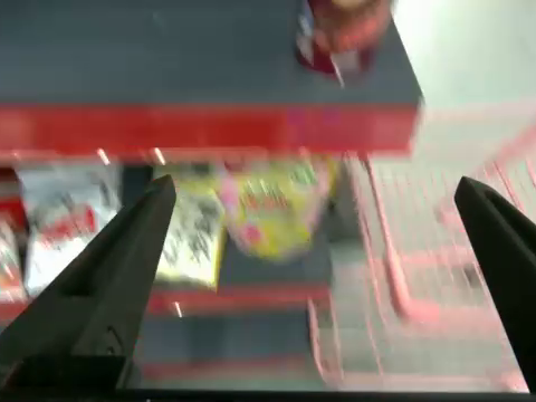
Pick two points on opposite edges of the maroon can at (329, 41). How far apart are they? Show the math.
Actual span ~ 5.9 cm
Edges: (297, 41), (377, 41)
Span in the image = 377 - 297 = 80 px
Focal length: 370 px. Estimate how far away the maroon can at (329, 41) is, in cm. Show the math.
Depth = focal length * actual span / span in the image = 370 * 5.9 / 80 = 27.3 cm
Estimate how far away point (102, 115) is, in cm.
26.2
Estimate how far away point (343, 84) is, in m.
0.287
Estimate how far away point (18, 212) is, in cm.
61.3
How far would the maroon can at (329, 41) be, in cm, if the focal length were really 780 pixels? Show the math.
Depth = focal length * actual span / span in the image = 780 * 5.9 / 80 = 57.5 cm
